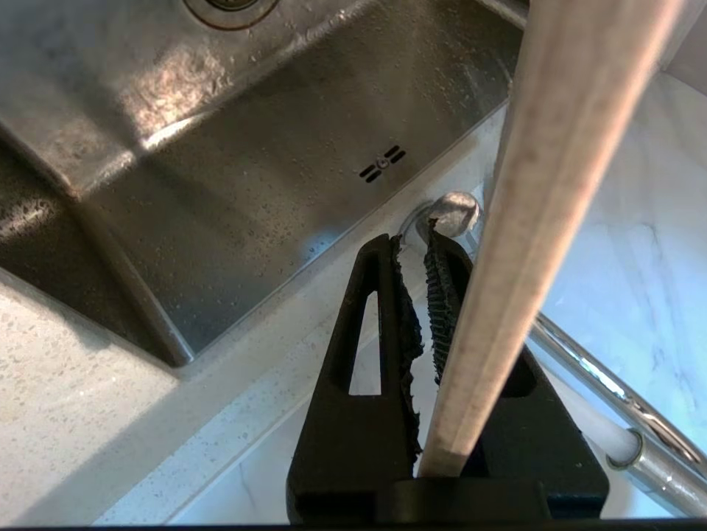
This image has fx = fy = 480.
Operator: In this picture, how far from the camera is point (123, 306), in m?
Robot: 0.379 metres.
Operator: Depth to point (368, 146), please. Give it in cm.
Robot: 45.4 centimetres.
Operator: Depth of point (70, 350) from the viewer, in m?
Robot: 0.247 metres.
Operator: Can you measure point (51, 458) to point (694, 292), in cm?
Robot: 57.2 centimetres.
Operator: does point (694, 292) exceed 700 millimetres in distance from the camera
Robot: No.
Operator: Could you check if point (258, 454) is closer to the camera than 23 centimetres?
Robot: No.
